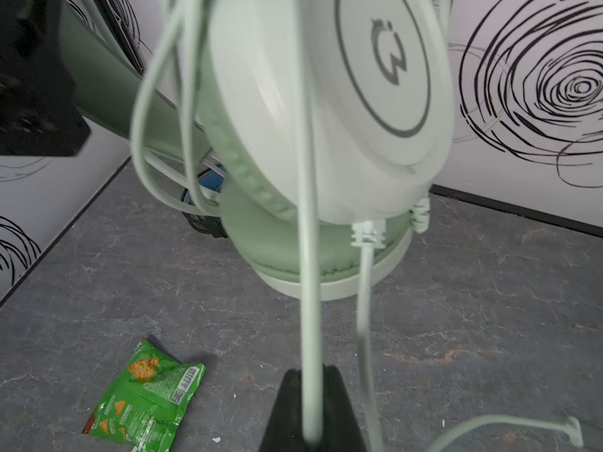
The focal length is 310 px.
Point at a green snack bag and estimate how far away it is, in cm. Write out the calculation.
Location: (146, 404)
Opposite edges: (108, 388), (181, 421)
Size in pixels = sqrt((181 - 108)^2 + (421 - 388)^2) = 80 px
Real size: about 12.0 cm
Distance from the camera = focal length * real size / size in pixels = 310 * 12.0 / 80 = 46.5 cm
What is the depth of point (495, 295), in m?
0.536
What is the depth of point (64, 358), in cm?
51.4
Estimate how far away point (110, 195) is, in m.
0.704
